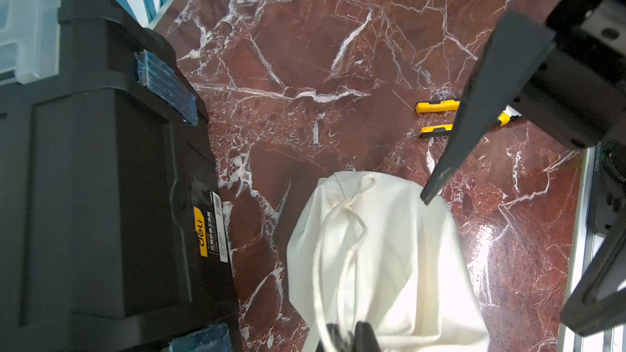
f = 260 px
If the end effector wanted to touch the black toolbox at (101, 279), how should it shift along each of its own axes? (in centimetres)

15.4 left / 3.2 down / 5.7 forward

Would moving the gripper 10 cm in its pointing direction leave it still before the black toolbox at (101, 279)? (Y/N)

N

